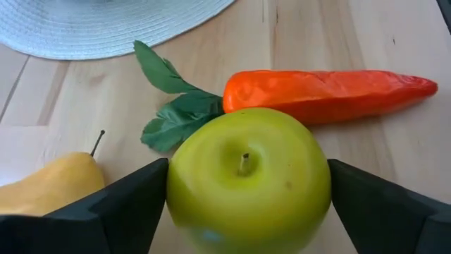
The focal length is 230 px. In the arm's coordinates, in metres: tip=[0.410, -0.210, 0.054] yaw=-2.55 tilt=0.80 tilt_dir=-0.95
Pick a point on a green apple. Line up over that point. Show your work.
Green apple: pixel (246, 176)
Spot straight below the gripper: (248, 169)
Gap right in the image ≈ -0.002 m
Gap up in the image ≈ -0.008 m
Image right, in the arm's axes = (cos(yaw), sin(yaw)) = (cos(-2.55), sin(-2.55)) = (-0.830, -0.558)
Image up, in the arm's axes = (-sin(yaw), cos(yaw)) = (0.558, -0.830)
Move = gap right × image right + gap up × image up = -0.002 × (-0.830, -0.558) + (-0.008) × (0.558, -0.830) = (-0.003, 0.008) m
Goal = tip + move = (0.410, -0.210) + (-0.003, 0.008) = (0.407, -0.202) m
Length of the move = √((-0.003)² + 0.008²) = 0.009 m
Lined up already (within 0.02 m)? 0.009 < 0.02, so yes
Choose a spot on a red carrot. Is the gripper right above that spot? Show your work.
Red carrot: pixel (324, 95)
Spot straight below the gripper: (248, 169)
Gap right in the image ≈ 0.053 m
Gap up in the image ≈ 0.054 m
Image right, in the arm's axes = (cos(yaw), sin(yaw)) = (cos(-2.55), sin(-2.55)) = (-0.830, -0.558)
Image up, in the arm's axes = (-sin(yaw), cos(yaw)) = (0.558, -0.830)
Move = gap right × image right + gap up × image up = 0.053 × (-0.830, -0.558) + 0.054 × (0.558, -0.830) = (-0.014, -0.074) m
Goal = tip + move = (0.410, -0.210) + (-0.014, -0.074) = (0.396, -0.284) m
Length of the move = √((-0.014)² + (-0.074)²) = 0.075 m
Lined up (within 0.02 m)? 0.075 ≥ 0.02, so no
